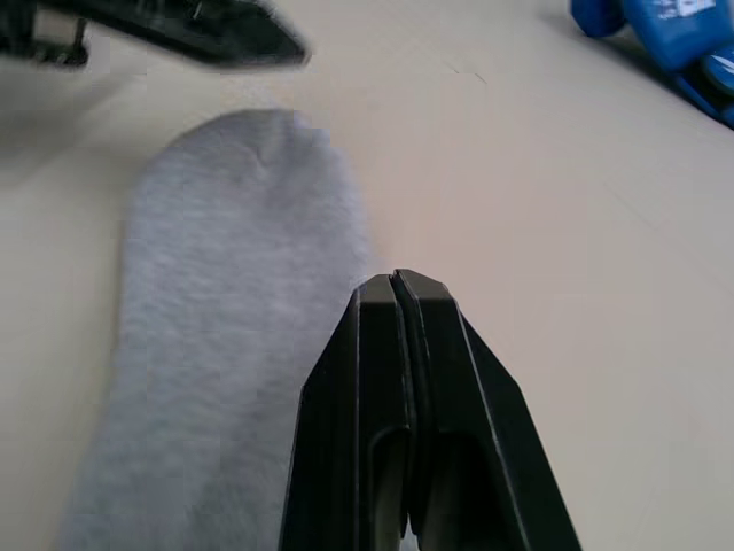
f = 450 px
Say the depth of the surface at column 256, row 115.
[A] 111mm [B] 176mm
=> [B]
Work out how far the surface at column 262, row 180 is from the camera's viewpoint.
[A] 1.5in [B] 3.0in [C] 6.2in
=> [C]
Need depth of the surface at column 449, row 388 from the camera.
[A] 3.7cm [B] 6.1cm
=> [B]
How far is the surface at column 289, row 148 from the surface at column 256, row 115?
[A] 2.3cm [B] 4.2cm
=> [A]
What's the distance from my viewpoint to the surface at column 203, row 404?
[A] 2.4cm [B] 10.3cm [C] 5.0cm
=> [B]
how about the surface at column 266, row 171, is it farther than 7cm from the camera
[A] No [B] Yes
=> [B]
